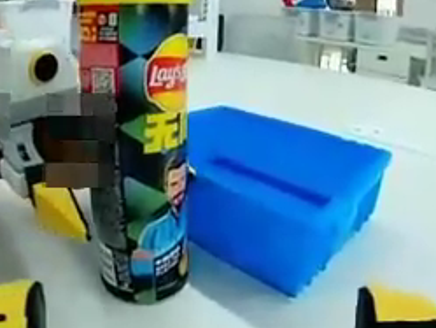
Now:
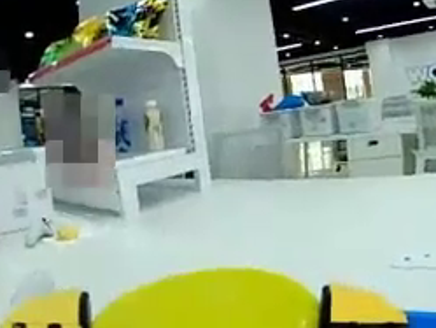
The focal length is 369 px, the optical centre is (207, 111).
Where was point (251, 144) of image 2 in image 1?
[264, 30]
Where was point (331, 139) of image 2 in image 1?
[345, 46]
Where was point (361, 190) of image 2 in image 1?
[348, 81]
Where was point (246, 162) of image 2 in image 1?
[256, 43]
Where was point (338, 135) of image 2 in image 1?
[352, 43]
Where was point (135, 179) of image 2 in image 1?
hidden
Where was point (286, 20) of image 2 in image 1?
out of view
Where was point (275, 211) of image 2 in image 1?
[265, 79]
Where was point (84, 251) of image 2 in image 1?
hidden
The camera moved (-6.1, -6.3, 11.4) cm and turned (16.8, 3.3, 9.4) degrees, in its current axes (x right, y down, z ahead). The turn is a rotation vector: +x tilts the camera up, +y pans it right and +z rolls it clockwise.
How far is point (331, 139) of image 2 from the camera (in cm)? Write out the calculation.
Match in image 1: (345, 46)
Lens distortion: too large to triangulate
Depth by eye ≈ 249.3 cm
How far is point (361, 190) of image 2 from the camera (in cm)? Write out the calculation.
Match in image 1: (348, 81)
Lens distortion: too large to triangulate
Depth by eye ≈ 94.8 cm
